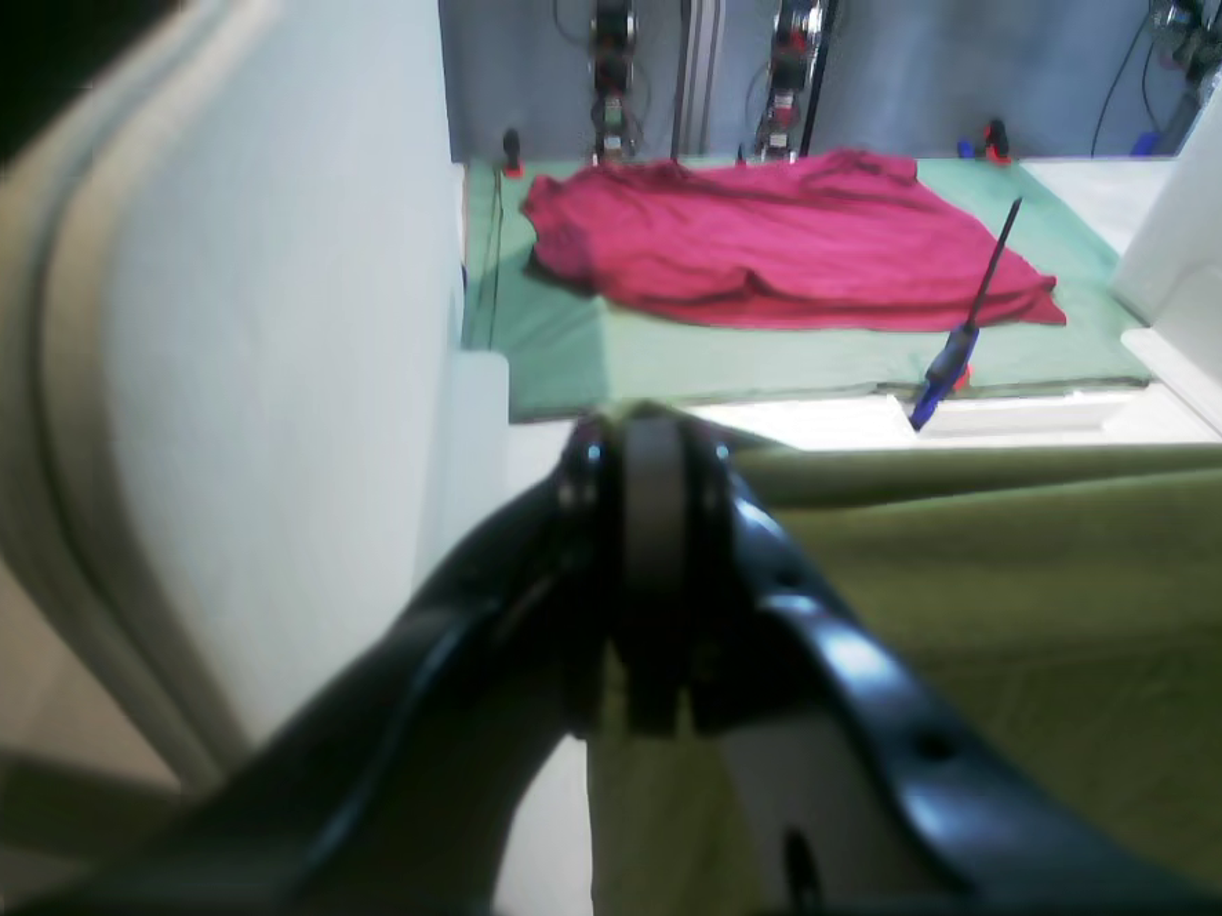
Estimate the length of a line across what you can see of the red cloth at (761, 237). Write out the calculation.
Real span ≈ 62.3 cm
Endpoints: (536, 234), (993, 242)
Span in the image = √((993 − 536)² + (242 − 234)²) = 457 px
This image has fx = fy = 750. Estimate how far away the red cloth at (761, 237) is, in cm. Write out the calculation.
Depth = focal length × real span ÷ span in the image = 750 × 62.3 ÷ 457 = 102.2 cm
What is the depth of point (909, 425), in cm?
78.4
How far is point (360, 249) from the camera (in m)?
0.35
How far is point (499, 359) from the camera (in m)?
0.86
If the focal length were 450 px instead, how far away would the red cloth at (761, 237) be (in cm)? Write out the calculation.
Depth = focal length × real span ÷ span in the image = 450 × 62.3 ÷ 457 = 61.3 cm
